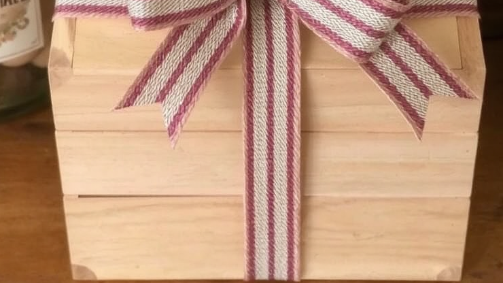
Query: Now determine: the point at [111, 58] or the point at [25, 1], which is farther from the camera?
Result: the point at [25, 1]
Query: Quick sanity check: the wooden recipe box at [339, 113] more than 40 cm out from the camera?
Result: yep
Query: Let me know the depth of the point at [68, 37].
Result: about 62.5 cm
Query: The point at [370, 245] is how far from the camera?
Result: about 67.4 cm
